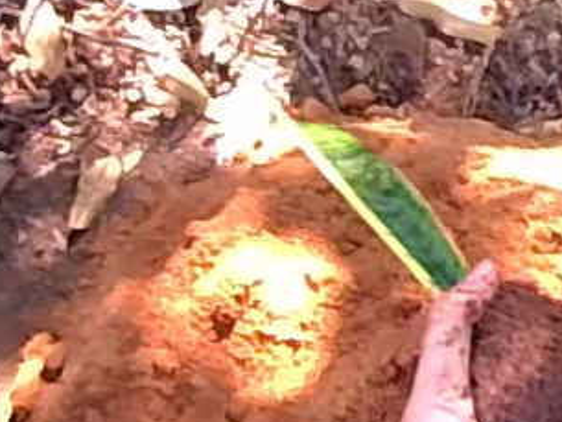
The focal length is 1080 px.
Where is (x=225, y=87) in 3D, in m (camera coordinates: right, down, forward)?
(-0.053, -0.122, 1.071)

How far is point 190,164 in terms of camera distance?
103.3 centimetres

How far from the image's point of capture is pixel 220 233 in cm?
87.0

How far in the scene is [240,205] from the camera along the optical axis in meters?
0.885

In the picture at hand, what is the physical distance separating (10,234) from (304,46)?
330 millimetres

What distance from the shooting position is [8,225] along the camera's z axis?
1.021 m

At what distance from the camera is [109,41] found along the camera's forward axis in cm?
109.1

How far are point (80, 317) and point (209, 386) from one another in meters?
0.158

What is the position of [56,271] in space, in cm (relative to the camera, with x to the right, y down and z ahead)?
(-20.0, 5.5, 99.6)

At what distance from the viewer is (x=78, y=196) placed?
3.386ft

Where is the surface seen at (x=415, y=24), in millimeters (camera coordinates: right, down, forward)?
(133, -182, 1044)

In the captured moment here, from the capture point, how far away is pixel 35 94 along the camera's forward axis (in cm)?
107.8

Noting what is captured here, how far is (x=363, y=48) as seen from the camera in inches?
41.39

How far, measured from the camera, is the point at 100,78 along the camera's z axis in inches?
42.77
